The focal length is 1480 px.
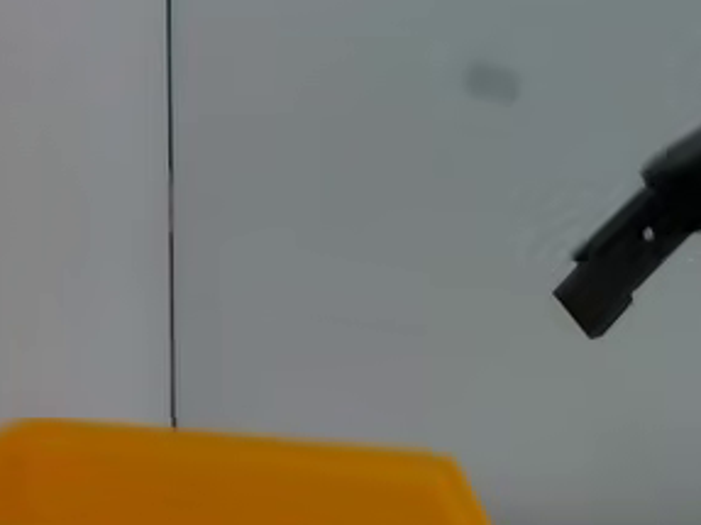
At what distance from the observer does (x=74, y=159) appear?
2.620 ft

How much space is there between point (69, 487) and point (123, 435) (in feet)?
0.10

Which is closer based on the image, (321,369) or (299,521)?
(299,521)

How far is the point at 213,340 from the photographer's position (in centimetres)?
92.5

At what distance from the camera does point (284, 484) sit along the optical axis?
56.6 centimetres

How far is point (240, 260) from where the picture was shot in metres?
0.91

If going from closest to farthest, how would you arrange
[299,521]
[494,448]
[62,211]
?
[299,521]
[62,211]
[494,448]

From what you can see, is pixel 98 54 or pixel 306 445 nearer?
pixel 306 445

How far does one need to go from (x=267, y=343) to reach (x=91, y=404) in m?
0.13

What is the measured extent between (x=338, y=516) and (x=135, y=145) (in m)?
0.37

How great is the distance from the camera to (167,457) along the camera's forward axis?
581mm

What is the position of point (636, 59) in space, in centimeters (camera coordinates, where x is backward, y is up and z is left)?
(-83.5, 11.3, -15.8)

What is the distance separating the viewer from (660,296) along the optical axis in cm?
84.7

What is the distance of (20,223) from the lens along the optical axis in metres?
0.74

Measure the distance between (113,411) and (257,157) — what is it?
177 mm

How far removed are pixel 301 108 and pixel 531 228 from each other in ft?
0.51

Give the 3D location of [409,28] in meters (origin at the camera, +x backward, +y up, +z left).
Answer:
(-0.868, 0.137, -0.034)

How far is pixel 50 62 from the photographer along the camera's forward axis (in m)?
0.77

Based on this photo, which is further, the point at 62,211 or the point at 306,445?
the point at 62,211

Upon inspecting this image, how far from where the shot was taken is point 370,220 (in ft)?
2.91

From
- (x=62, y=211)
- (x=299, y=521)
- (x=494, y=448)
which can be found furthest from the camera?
(x=494, y=448)

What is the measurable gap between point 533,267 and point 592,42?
0.432 feet

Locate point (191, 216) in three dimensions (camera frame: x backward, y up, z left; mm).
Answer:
(-918, 29, 98)
